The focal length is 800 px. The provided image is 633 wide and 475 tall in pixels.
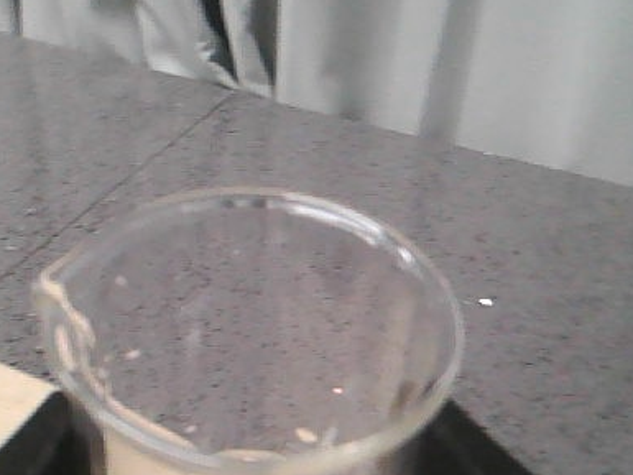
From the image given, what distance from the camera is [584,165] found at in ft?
1.738

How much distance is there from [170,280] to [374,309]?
0.104 feet

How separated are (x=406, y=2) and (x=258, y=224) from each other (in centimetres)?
45.4

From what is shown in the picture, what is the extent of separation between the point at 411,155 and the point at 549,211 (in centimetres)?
9.5

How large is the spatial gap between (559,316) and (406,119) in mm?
217

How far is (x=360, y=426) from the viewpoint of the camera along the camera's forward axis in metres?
0.140

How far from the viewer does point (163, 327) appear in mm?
120

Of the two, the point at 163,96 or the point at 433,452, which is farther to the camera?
the point at 163,96

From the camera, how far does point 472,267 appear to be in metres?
0.431

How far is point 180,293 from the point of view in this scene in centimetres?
11.8

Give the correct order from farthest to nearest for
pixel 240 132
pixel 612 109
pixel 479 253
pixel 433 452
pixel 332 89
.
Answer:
1. pixel 332 89
2. pixel 240 132
3. pixel 612 109
4. pixel 479 253
5. pixel 433 452

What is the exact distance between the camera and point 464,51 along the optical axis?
547 millimetres

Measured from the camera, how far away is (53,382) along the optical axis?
0.325m

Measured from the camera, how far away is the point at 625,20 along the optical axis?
0.473 m

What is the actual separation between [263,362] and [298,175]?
370mm

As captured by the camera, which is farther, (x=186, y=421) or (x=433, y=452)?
(x=186, y=421)

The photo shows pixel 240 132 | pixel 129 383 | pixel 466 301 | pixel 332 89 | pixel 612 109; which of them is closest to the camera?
pixel 129 383

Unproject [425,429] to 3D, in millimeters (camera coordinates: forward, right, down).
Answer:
(101, 13, 24)

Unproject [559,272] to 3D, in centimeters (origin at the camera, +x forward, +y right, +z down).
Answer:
(43.4, 12.7, 1.8)

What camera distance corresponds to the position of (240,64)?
57.8 cm

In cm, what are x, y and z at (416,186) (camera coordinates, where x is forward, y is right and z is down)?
(49.7, 6.1, -3.1)

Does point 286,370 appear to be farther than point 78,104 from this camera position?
No

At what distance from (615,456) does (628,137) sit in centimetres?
24.5
